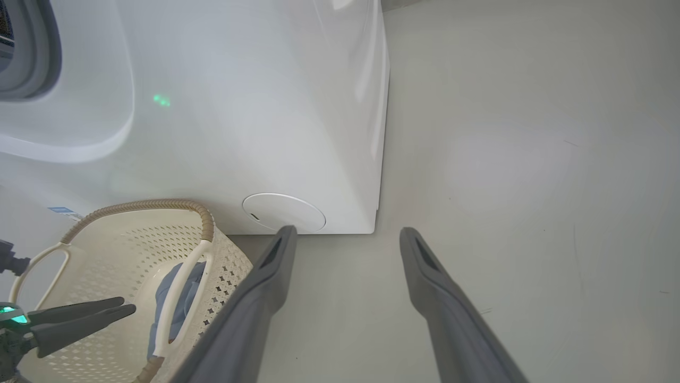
Question: How far does the camera sit from point (504, 285)? Round it.
Answer: 29cm

Question: Compare point (238, 174) with point (511, 83): which one is closer to the camera?
Answer: point (238, 174)

Question: Along the viewing direction, how far away is point (391, 72)? Round it.
Answer: 59cm

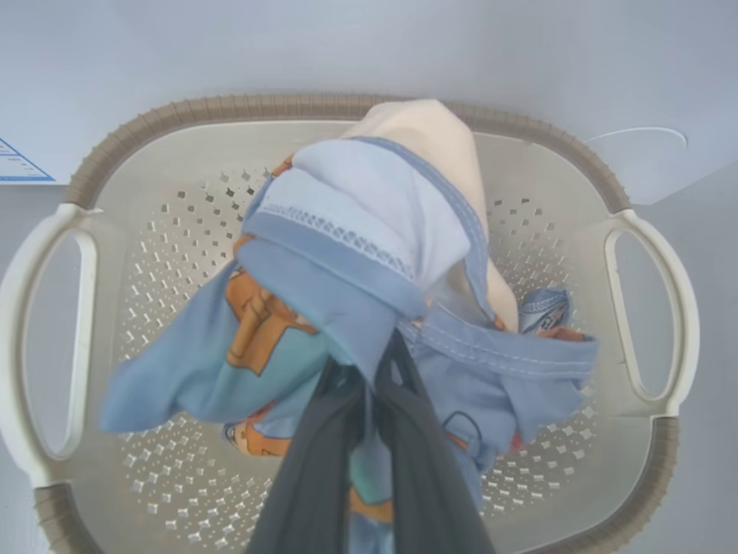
Question: How far does the camera sit from point (721, 342)? Round it.
Answer: 35cm

Question: Compare point (144, 294) with point (231, 205): which one is closer to the camera?
Answer: point (144, 294)

Question: Along the viewing direction, how far away is point (540, 75)? Round it.
Answer: 19cm

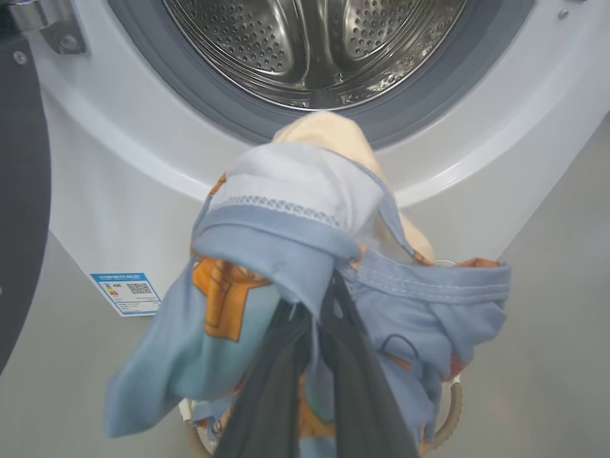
Question: How far does the camera sit from point (527, 107)? Round it.
Answer: 29cm

Question: Compare point (33, 183) with point (463, 219): which one is closer to the camera?
Answer: point (33, 183)

Question: Along the viewing direction, how far away is point (316, 41)? Round it.
Answer: 52cm

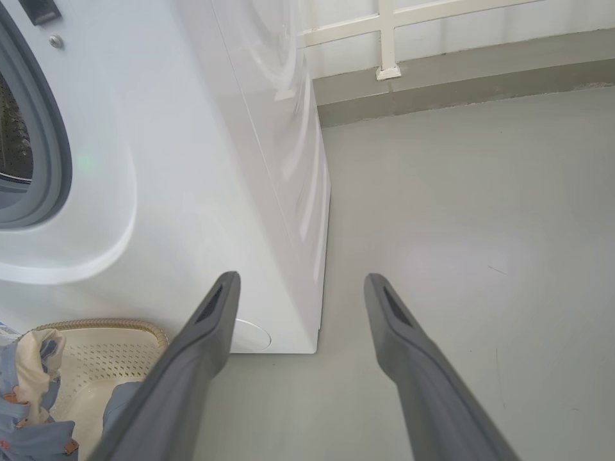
Question: How far does the camera sit from point (433, 364)? Round it.
Answer: 7cm

Question: Compare point (89, 261) with point (232, 163): which one is closer to the camera?
Answer: point (232, 163)

Question: Along the viewing direction, how far away is point (165, 114)? Round it.
Answer: 21cm

